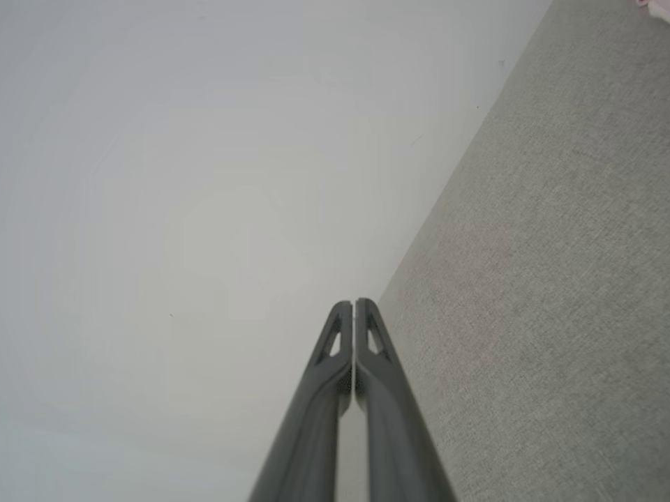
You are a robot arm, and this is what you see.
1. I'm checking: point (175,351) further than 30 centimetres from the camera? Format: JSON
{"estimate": true}
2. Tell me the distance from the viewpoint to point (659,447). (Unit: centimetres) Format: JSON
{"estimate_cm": 12.5}
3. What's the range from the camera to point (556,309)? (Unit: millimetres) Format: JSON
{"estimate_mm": 187}
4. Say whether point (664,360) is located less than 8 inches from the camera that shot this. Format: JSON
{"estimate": true}
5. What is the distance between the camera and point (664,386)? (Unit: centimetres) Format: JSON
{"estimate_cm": 12.9}
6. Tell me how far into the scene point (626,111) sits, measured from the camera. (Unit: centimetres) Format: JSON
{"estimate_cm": 18.4}
